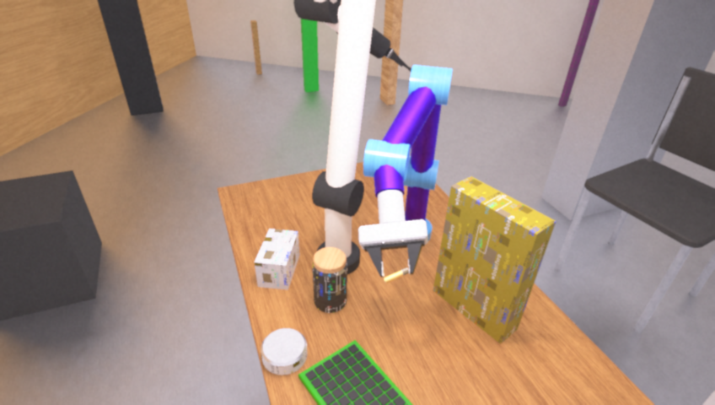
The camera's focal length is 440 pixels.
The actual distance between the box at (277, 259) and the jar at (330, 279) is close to 149 mm.
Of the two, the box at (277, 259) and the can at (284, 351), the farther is the box.
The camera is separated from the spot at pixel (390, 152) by 804 mm.
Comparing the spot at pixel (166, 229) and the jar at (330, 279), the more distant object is the spot at pixel (166, 229).
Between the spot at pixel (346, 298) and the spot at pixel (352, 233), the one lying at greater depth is the spot at pixel (352, 233).
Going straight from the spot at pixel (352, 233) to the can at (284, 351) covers 413 mm.
